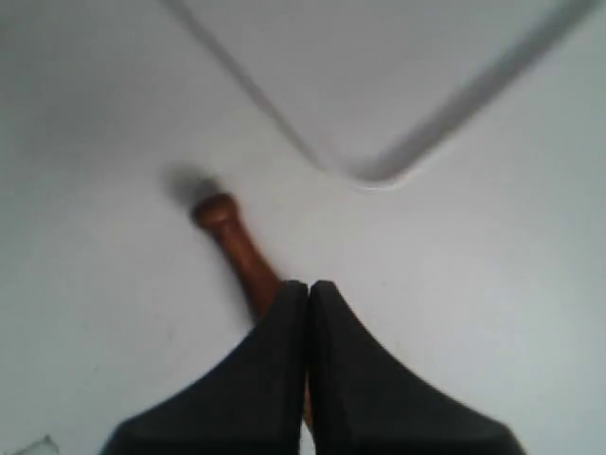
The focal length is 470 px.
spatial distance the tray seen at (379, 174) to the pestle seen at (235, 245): 3.3 inches
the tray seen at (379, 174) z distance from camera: 9.8 inches
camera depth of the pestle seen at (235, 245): 9.5 inches
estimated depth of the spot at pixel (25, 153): 9.0 inches
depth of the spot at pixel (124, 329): 9.7 inches
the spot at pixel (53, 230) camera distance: 9.3 inches
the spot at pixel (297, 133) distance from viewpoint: 9.6 inches
